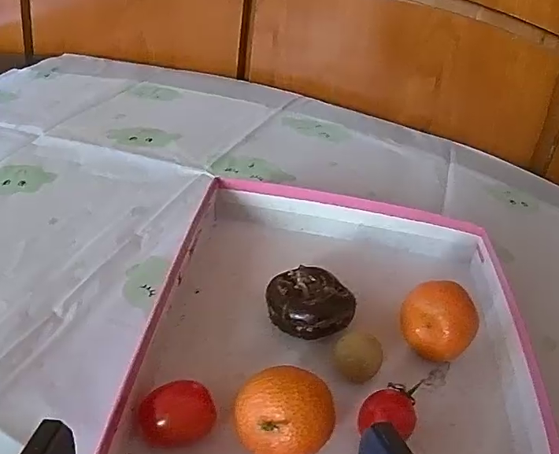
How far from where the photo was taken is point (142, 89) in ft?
1.714

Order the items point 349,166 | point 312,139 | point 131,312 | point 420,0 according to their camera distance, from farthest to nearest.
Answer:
point 420,0
point 312,139
point 349,166
point 131,312

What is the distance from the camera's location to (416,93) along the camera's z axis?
0.540m

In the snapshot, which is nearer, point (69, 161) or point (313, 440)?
point (313, 440)

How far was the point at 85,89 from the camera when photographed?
20.25 inches

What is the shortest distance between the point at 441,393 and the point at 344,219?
133 millimetres

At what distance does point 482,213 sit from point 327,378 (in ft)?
0.809

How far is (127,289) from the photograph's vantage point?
0.850 feet

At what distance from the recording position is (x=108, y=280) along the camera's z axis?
0.860 ft

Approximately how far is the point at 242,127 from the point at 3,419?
0.345 meters

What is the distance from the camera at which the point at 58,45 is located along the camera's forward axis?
26.08 inches

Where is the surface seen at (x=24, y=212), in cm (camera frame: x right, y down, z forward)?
(-17.8, -1.4, 30.8)

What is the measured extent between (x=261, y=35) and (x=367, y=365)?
1.524 feet

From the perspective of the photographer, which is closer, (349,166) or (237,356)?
(237,356)

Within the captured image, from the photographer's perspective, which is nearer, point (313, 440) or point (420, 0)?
point (313, 440)

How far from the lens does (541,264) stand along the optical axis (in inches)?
13.89

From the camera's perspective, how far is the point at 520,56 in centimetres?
47.3

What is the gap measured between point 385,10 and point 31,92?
0.419 metres

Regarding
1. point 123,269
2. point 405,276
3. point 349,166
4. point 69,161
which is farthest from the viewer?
point 349,166

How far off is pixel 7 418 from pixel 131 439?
59 mm

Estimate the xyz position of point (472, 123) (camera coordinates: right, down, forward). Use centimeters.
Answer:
(22.8, -12.7, 53.3)

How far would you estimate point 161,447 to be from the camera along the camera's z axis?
0.179 meters

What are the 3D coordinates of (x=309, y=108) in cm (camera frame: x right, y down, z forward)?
(3.5, -13.1, 52.3)
